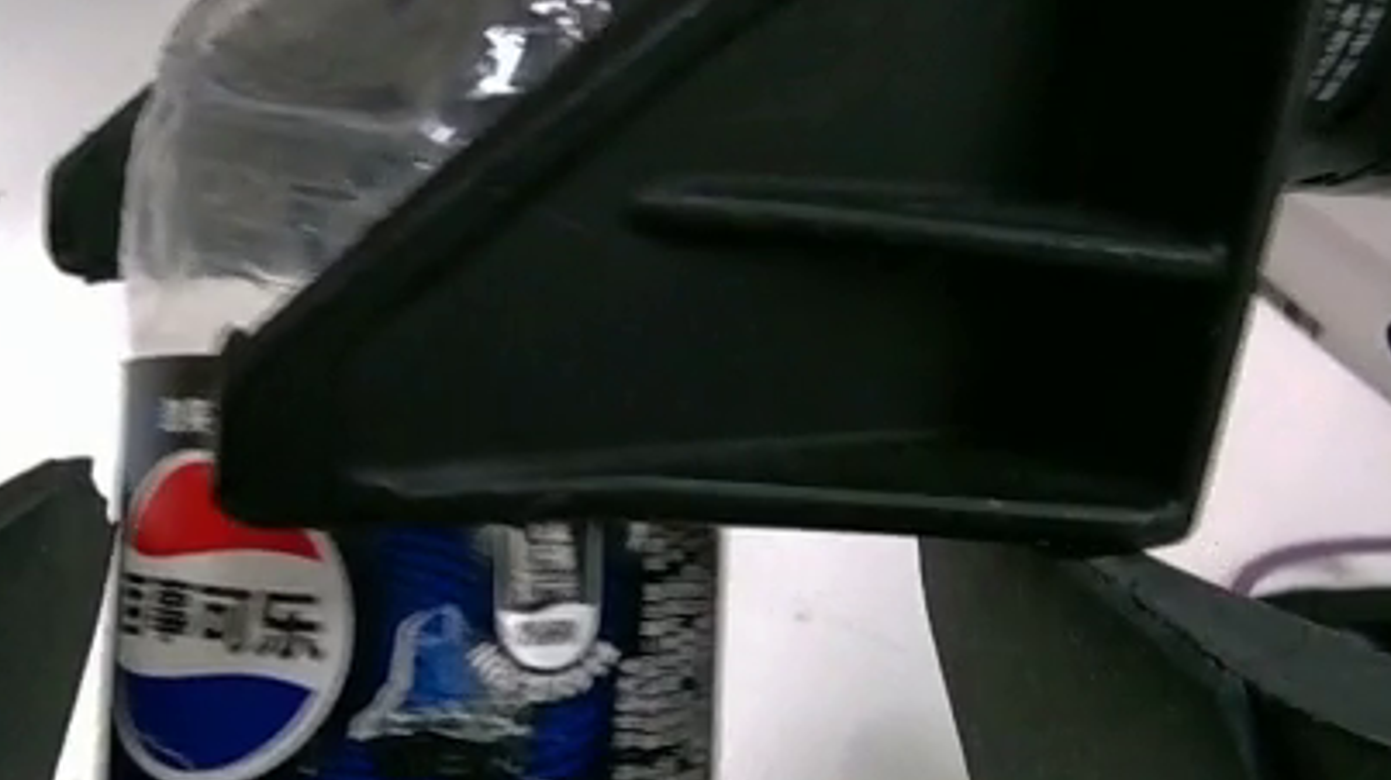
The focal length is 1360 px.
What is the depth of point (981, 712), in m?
0.130
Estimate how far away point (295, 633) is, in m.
0.103
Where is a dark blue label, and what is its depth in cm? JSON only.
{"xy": [371, 709], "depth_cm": 10.2}
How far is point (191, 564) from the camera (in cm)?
10.5
